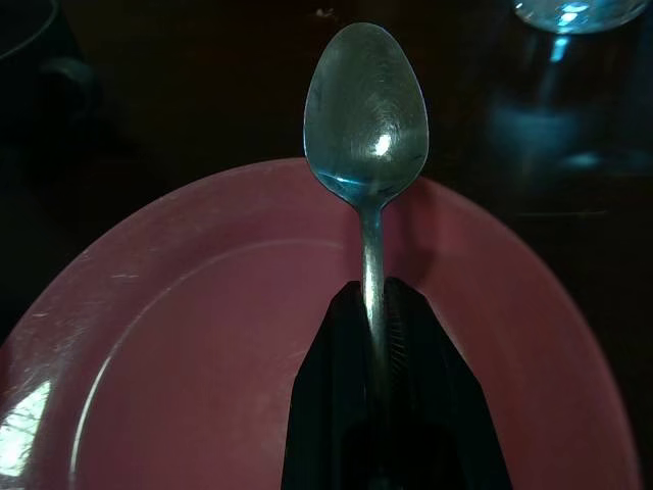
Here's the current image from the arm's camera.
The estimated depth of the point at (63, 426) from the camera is 14.0 cm.
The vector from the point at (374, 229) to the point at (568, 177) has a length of 13.6 cm.
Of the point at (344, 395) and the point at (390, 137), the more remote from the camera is the point at (390, 137).
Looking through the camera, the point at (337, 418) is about 6.6 cm away.
